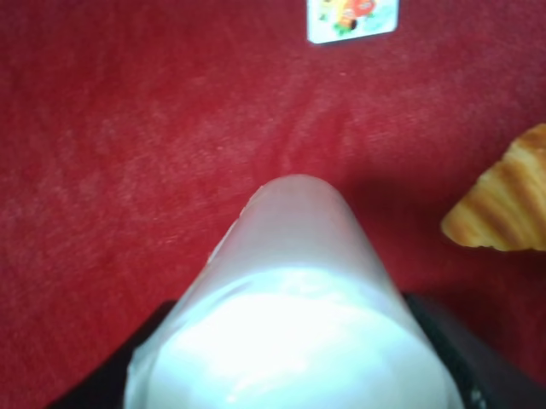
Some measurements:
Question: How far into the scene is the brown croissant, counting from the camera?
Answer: around 31.6 cm

